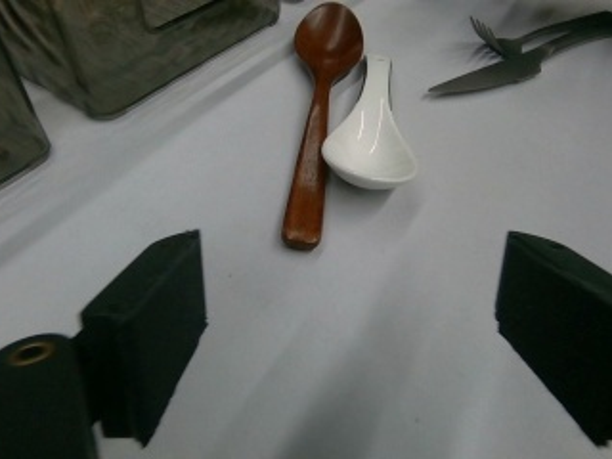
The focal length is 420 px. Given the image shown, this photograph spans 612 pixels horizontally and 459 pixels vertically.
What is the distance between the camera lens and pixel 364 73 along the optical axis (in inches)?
9.11

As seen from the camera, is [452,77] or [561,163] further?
[452,77]

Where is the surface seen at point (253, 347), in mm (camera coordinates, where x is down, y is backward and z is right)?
(40, -141, -18)

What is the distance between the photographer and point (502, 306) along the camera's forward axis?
9.1 cm

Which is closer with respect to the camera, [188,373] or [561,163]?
[188,373]

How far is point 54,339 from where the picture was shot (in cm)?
6.4

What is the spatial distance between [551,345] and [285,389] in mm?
83

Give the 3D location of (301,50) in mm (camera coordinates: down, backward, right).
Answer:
(-104, -240, -3)

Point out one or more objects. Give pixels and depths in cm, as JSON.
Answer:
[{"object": "wooden spoon", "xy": [318, 115], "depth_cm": 20.5}]

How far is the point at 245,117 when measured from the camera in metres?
0.21

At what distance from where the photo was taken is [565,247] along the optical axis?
0.274ft

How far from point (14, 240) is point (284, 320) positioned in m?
0.10

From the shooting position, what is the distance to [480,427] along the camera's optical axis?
13.3cm

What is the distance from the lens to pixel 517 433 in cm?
13.3

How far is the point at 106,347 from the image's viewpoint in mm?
64

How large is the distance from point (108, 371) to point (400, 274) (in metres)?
0.12

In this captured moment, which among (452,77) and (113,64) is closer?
(113,64)

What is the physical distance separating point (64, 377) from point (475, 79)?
0.863 ft
